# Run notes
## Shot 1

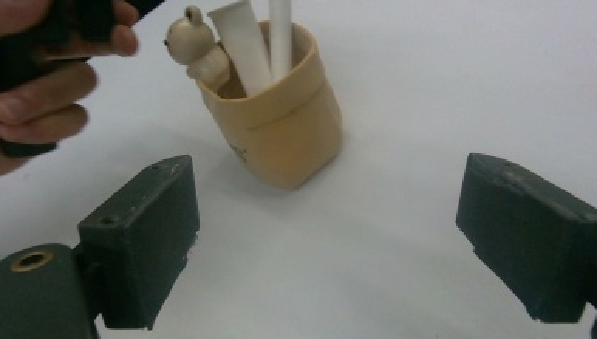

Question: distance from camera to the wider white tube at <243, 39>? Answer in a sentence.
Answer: That's 18.9 cm.

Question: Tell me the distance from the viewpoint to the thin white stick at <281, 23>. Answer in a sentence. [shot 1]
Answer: That's 18.5 cm.

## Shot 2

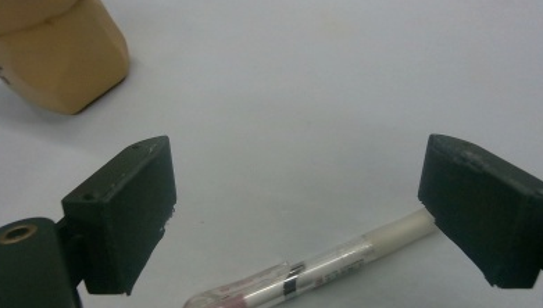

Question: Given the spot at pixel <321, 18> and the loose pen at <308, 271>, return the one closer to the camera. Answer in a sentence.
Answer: The closer one is the loose pen at <308, 271>.

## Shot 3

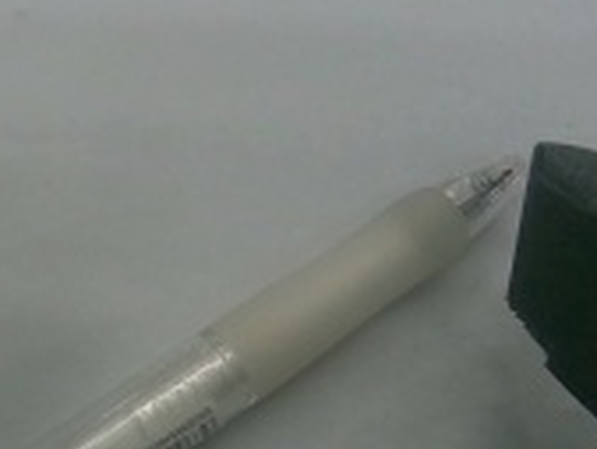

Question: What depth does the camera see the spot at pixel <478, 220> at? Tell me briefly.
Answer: Somewhere near 11.7 cm.

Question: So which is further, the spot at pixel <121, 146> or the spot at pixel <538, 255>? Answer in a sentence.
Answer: It's the spot at pixel <121, 146>.

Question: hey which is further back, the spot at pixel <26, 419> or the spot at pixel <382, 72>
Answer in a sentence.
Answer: I think the spot at pixel <382, 72>.

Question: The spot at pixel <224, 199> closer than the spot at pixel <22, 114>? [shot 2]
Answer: Yes

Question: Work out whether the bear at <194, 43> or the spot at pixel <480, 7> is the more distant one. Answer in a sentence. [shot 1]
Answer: My answer is the spot at pixel <480, 7>.

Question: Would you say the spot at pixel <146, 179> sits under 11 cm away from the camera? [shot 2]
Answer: Yes

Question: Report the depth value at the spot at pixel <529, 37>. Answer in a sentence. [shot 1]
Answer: The depth is 23.9 cm.

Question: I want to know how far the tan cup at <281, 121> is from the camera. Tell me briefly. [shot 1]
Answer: Estimated at 17.6 cm.

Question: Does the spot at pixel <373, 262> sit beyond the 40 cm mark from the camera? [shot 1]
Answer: No

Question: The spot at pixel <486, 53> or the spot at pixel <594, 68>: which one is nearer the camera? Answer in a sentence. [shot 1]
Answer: It's the spot at pixel <594, 68>.

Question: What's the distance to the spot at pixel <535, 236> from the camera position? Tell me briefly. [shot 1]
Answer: Looks like 7.1 cm.

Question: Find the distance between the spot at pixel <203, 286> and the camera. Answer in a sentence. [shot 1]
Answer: The camera is 19.1 cm from the spot at pixel <203, 286>.

